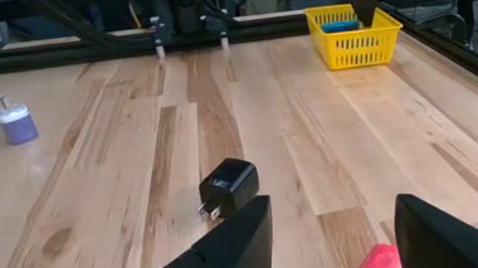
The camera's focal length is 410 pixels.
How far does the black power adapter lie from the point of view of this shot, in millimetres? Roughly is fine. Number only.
313
